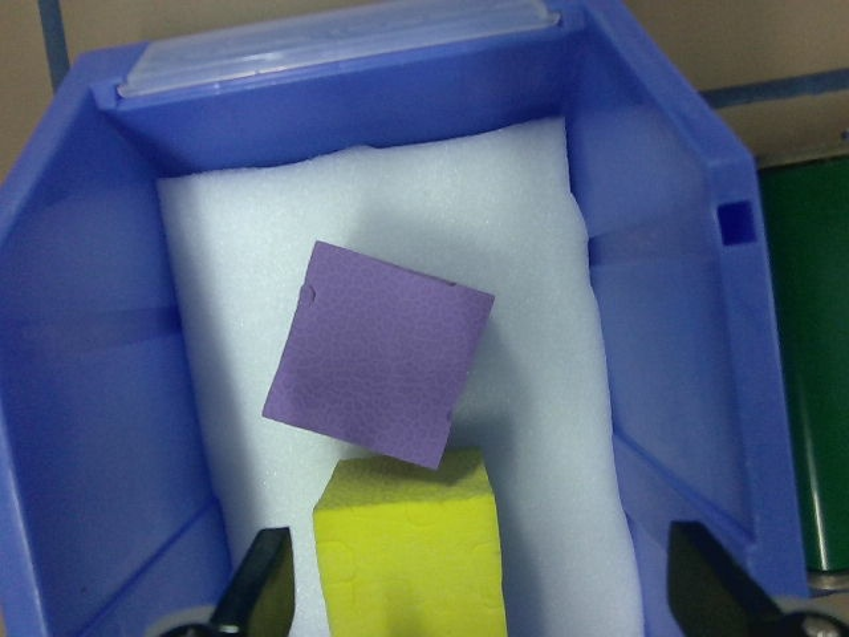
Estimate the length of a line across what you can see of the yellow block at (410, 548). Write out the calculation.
Physical size ≈ 6.0 cm
Edge pixels: (318, 557), (499, 541)
Size in the image = √((499 − 318)² + (557 − 541)²) = 182 px
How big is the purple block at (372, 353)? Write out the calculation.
Physical size ≈ 6.0 cm
Edge pixels: (291, 328), (464, 383)
Size in the image = √((464 − 291)² + (383 − 328)²) = 182 px
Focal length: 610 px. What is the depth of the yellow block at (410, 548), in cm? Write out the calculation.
Depth = focal length × physical size / size in the image = 610 × 6.0 / 182 = 20.1 cm
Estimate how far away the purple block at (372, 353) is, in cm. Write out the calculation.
Depth = focal length × physical size / size in the image = 610 × 6.0 / 182 = 20.1 cm
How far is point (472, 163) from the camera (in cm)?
25.3
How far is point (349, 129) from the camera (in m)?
0.243
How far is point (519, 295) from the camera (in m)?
0.255
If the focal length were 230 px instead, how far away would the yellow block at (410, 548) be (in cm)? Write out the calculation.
Depth = focal length × physical size / size in the image = 230 × 6.0 / 182 = 7.6 cm
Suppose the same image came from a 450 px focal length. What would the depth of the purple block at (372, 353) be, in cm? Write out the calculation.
Depth = focal length × physical size / size in the image = 450 × 6.0 / 182 = 14.8 cm
